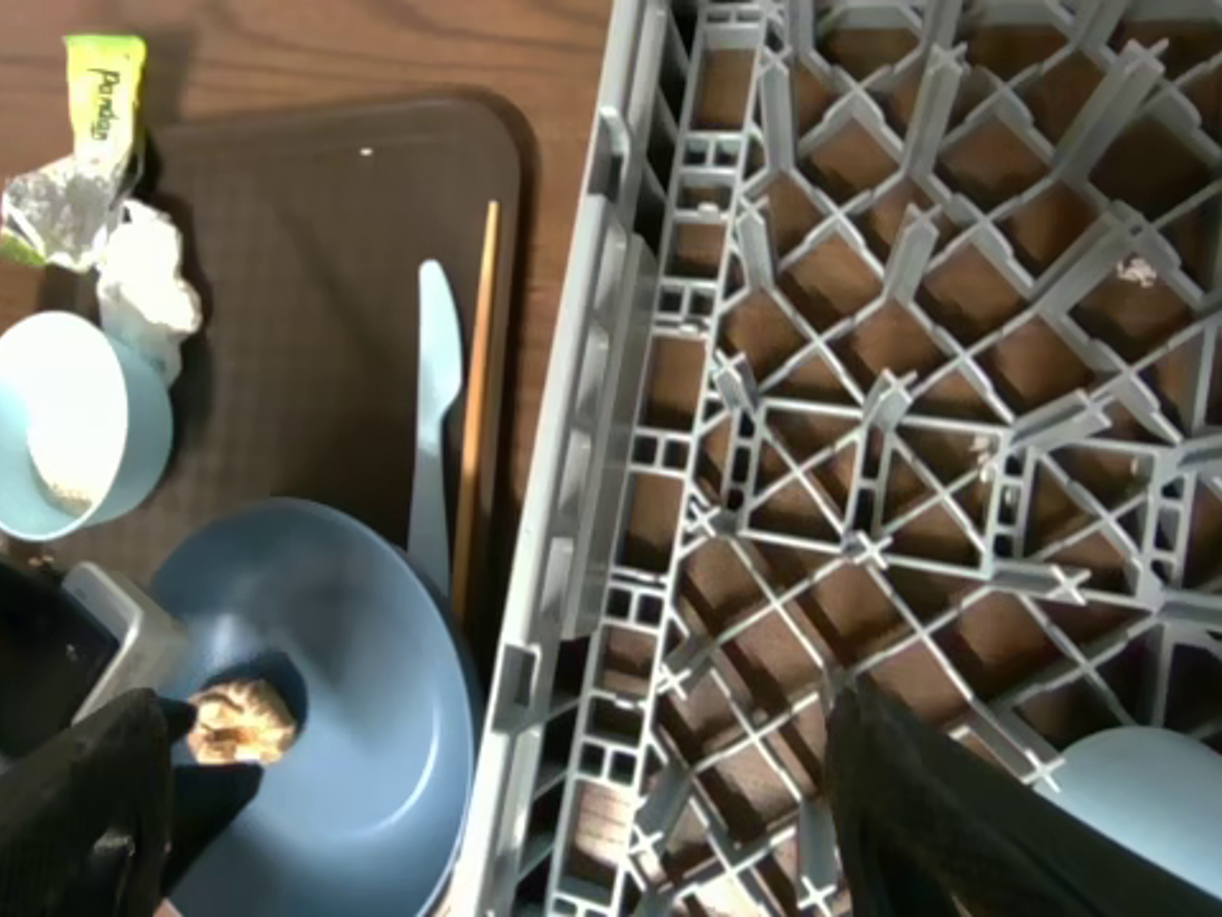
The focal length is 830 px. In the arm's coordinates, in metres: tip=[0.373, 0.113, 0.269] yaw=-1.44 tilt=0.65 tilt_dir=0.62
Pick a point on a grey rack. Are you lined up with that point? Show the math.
Grey rack: pixel (940, 482)
Going straight down, the gripper lands at: (726, 624)
Error right in the picture ≈ 0.083 m
Error up in the picture ≈ 0.056 m
Picture right, in the arm's axes = (cos(yaw), sin(yaw)) = (cos(-1.44), sin(-1.44)) = (0.130, -0.991)
Picture up, in the arm's axes = (-sin(yaw), cos(yaw)) = (0.991, 0.130)
Move = error right × picture right + error up × picture up = 0.083 × (0.130, -0.991) + 0.056 × (0.991, 0.130) = (0.066, -0.075) m
Target = tip + move = (0.373, 0.113) + (0.066, -0.075) = (0.439, 0.038) m
Distance to move = √(0.066² + (-0.075)²) = 0.100 m
Lined up (within 0.02 m)? 0.100 ≥ 0.02, so no
